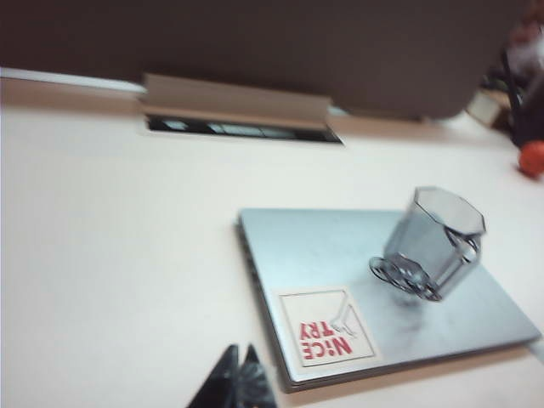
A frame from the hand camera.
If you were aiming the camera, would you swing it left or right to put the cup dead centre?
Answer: right
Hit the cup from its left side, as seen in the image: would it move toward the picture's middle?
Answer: no
